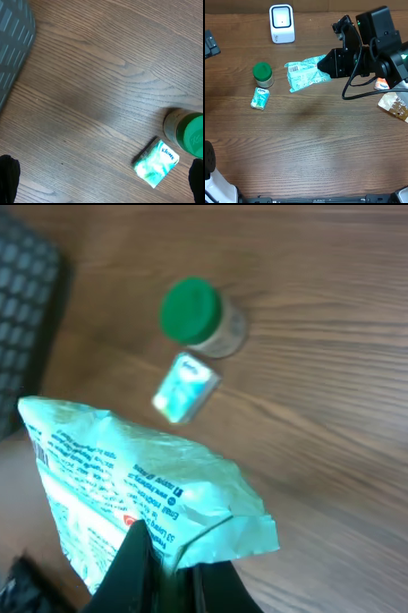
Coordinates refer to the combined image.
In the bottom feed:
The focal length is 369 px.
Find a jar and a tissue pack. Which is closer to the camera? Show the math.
Jar: at (199, 317), depth ≈ 36.1 cm
Tissue pack: at (187, 389), depth ≈ 42.2 cm
Depths: 36.1 < 42.2
Answer: jar
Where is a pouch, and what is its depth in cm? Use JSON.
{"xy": [143, 489], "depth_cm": 9.0}
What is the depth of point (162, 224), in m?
0.518
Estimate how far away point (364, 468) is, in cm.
34.0
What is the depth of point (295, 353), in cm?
39.0
